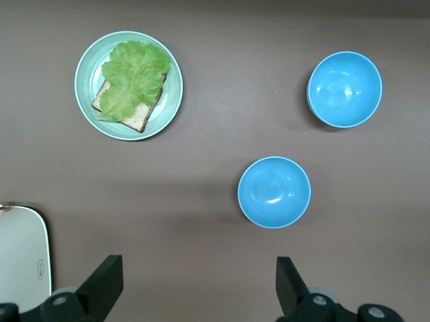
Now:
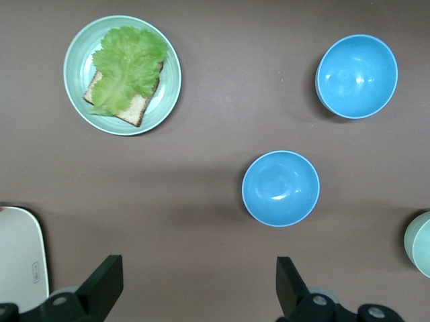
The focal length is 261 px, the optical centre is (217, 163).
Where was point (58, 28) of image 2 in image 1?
[71, 41]
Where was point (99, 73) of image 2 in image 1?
[107, 82]
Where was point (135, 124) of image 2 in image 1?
[139, 130]
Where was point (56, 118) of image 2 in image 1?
[65, 123]
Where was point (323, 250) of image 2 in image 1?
[315, 253]
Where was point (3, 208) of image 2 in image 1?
[12, 207]
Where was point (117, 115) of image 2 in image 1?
[123, 122]
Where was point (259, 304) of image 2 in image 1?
[254, 306]
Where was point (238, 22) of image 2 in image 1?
[236, 38]
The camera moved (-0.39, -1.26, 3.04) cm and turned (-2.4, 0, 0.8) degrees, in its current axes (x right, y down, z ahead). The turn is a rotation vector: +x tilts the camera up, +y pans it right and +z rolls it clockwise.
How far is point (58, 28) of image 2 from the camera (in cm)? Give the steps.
Match in image 1: (71, 41)
Lens distortion: small
With the camera's turn undone = (71, 41) rotated by (2.4, 0, -0.8) degrees = (66, 30)
Disparity in x = 66 - 58 = 8 px, too small to triangulate
Depth by eye ≈ 45.6 cm
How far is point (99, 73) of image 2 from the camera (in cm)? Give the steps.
Match in image 1: (107, 82)
Lens distortion: small
With the camera's turn undone = (107, 82) rotated by (2.4, 0, -0.8) degrees = (104, 71)
Disparity in x = 104 - 99 = 5 px, too small to triangulate
Depth by eye ≈ 44.4 cm
